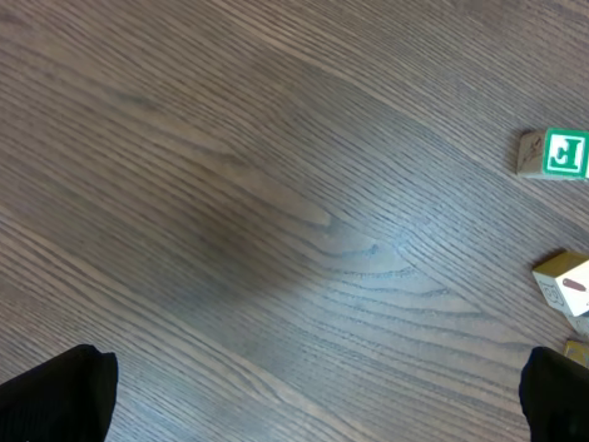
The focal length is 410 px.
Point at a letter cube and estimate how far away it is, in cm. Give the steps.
Position in the image: (570, 277)
Edges: (558, 255), (587, 310)
Size in pixels = √((587 − 558)² + (310 − 255)²) = 62 px
Actual size ≈ 4.2 cm
Depth = focal length × actual size / size in pixels = 410 × 4.2 / 62 = 27.8 cm
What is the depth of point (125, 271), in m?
0.295
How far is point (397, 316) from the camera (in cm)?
30.1
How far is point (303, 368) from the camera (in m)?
0.302
